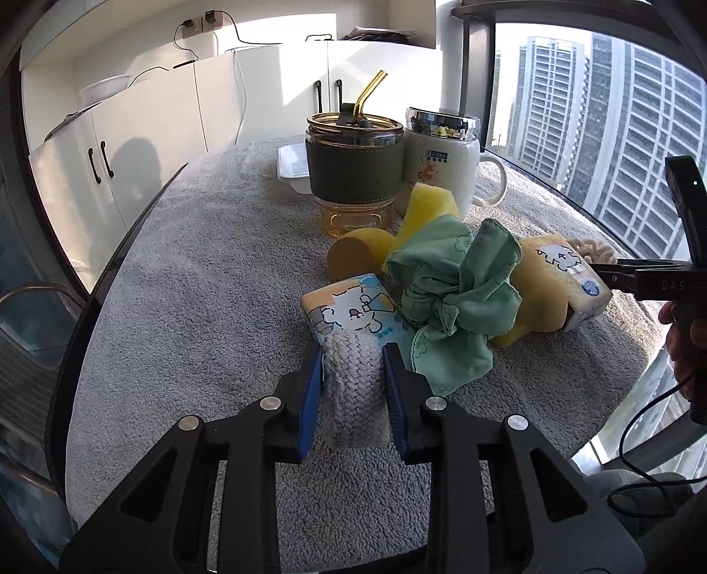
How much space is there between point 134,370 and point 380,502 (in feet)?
0.617

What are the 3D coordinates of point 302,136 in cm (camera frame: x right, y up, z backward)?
(-12.6, 38.4, -63.7)

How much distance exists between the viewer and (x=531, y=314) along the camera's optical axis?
5.14 inches

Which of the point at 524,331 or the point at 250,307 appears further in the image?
the point at 250,307

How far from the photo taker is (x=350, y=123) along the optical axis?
0.220m

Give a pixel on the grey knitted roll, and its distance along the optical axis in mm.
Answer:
[355,393], 100 mm

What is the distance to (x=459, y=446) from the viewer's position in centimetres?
5.7

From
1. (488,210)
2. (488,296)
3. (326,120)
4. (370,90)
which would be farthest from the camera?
(488,210)

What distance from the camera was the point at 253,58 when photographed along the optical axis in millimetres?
530

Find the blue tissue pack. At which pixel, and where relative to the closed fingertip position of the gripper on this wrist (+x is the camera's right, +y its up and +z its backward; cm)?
(349, 309), offset (0.0, 1.9, -2.8)

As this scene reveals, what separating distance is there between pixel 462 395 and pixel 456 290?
0.065 metres

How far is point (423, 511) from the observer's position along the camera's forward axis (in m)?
0.094

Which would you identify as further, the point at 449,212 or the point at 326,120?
the point at 326,120

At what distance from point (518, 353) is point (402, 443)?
136mm

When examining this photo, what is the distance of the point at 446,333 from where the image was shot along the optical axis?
130 millimetres

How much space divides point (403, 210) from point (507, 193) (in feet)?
0.715

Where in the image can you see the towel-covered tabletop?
(199, 309)

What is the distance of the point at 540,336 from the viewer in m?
0.169

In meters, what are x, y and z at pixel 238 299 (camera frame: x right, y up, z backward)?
(-0.090, -0.014, -0.205)

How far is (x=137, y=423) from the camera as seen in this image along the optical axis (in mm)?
119
